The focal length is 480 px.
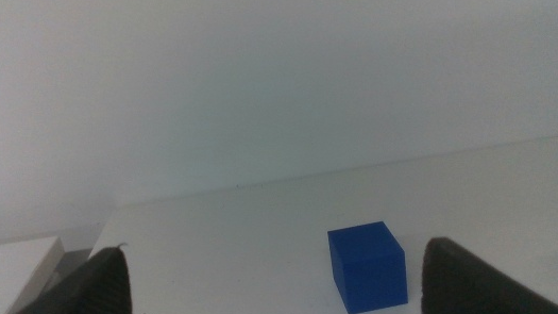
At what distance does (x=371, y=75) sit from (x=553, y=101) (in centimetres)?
24.2

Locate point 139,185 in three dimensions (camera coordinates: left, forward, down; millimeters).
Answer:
(188, 644, 39)

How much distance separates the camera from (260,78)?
23.62 inches

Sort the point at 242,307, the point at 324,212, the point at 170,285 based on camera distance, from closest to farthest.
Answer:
the point at 242,307 < the point at 170,285 < the point at 324,212

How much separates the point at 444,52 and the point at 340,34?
13.2cm

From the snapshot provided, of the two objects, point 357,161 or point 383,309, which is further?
point 357,161

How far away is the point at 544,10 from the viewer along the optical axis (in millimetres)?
593

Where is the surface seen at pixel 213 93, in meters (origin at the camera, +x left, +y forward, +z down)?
(0.083, 0.603, -0.080)

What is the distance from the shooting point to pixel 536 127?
651mm

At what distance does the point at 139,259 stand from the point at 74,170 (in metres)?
0.183

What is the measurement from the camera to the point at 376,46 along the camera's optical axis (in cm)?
59.5

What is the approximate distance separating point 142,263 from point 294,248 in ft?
0.542

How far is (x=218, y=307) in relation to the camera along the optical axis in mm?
433

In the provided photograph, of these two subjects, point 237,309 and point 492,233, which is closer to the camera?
point 237,309

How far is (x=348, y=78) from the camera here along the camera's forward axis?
1.994 feet

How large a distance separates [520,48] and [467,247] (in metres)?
0.290

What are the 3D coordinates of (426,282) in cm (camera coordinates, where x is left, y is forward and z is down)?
(-3.5, 11.6, 3.0)

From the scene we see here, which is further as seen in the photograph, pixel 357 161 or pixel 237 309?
pixel 357 161

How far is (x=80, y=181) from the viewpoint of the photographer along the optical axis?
0.636 meters

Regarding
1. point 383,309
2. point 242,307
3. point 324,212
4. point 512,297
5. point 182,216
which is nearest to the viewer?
point 512,297

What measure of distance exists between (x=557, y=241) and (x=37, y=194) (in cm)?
60.7

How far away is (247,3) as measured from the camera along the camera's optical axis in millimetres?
565

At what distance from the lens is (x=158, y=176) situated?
640 mm
